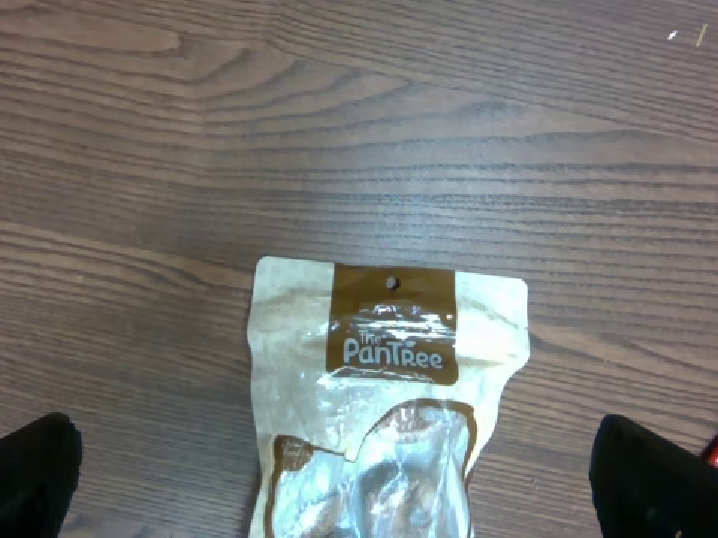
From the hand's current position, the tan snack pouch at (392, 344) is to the right.
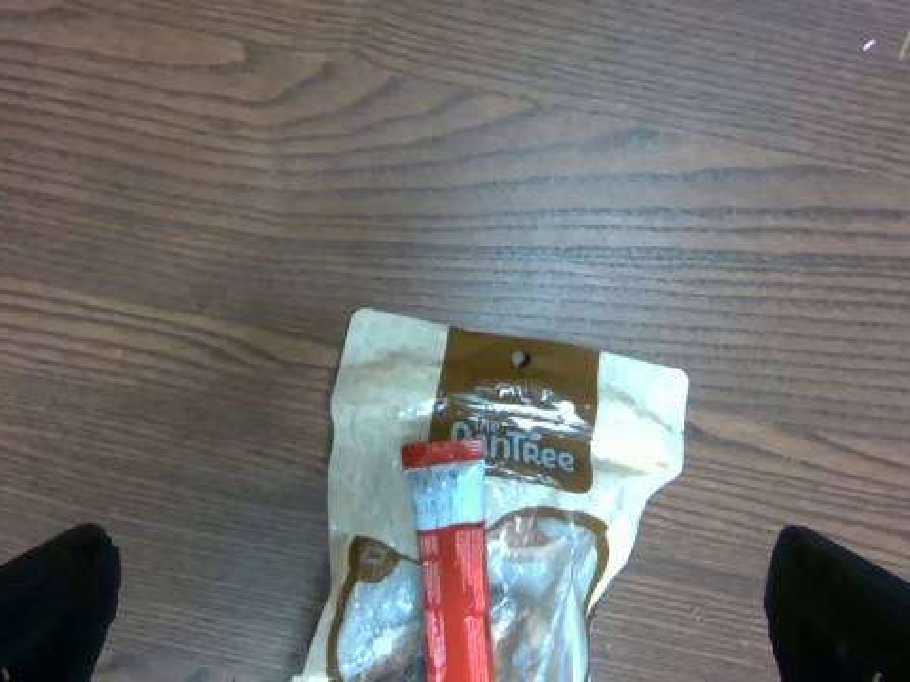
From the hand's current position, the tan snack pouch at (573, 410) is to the right.
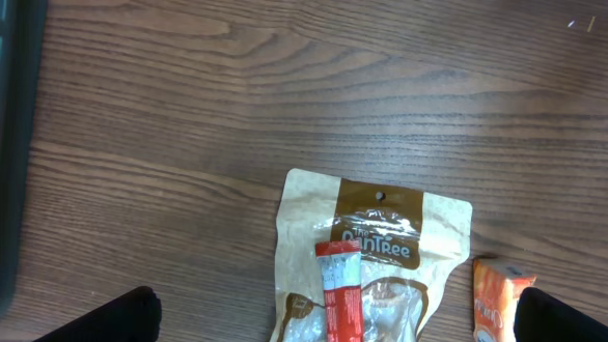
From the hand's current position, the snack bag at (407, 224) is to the right.
